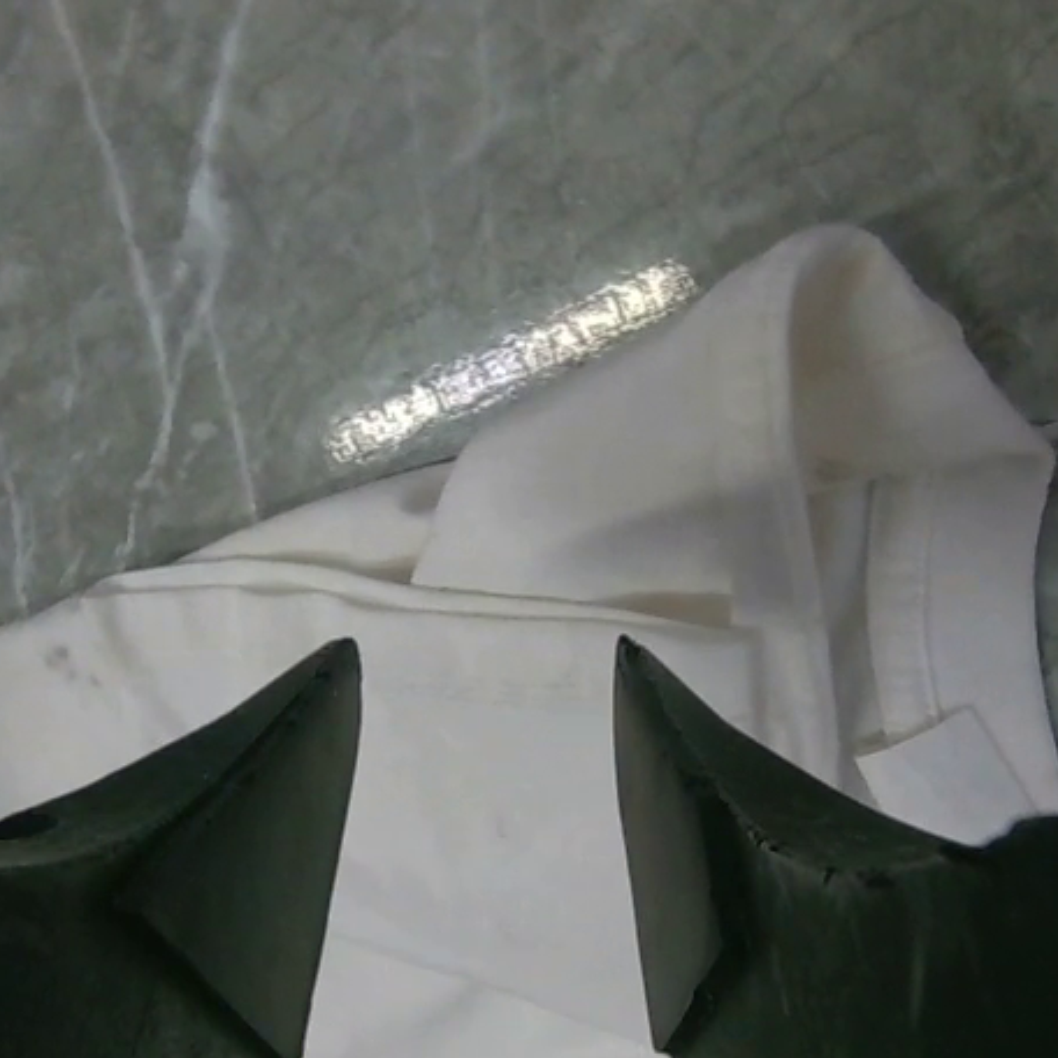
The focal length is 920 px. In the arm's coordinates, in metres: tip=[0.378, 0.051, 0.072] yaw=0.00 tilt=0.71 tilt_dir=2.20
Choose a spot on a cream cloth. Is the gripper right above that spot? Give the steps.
Cream cloth: pixel (787, 493)
Spot straight below the gripper: (568, 597)
Gap right in the picture ≈ 0.040 m
Gap up in the picture ≈ 0.026 m
Picture right, in the arm's axes = (cos(yaw), sin(yaw)) = (cos(0.00), sin(0.00)) = (1.000, 0.000)
Picture up, in the arm's axes = (-sin(yaw), cos(yaw)) = (0.000, 1.000)
Move = gap right × picture right + gap up × picture up = 0.040 × (1.000, 0.000) + 0.026 × (0.000, 1.000) = (0.040, 0.026) m
New position = tip + move = (0.378, 0.051) + (0.040, 0.026) = (0.418, 0.077) m
Distance to move = √(0.040² + 0.026²) = 0.048 m
Lined up (within 0.02 m)? 0.048 ≥ 0.02, so no
